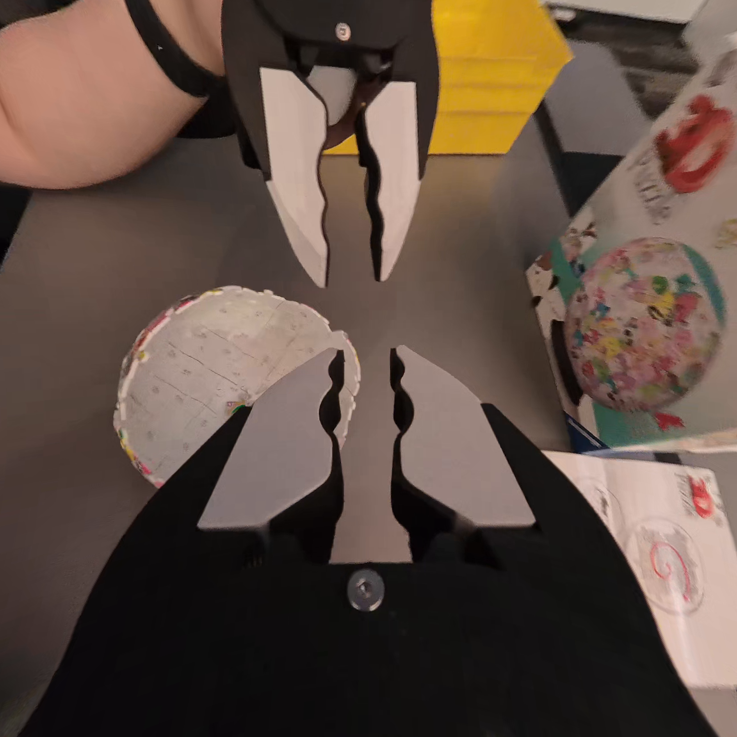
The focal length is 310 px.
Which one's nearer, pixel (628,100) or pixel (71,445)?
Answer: pixel (71,445)
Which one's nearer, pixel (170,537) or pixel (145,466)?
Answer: pixel (170,537)
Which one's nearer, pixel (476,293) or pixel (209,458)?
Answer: pixel (209,458)
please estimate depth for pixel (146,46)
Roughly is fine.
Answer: 9 in
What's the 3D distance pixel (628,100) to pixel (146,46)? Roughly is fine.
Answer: 25 in
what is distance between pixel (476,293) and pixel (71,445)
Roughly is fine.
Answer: 15 in
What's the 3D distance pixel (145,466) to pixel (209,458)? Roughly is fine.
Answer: 4 in
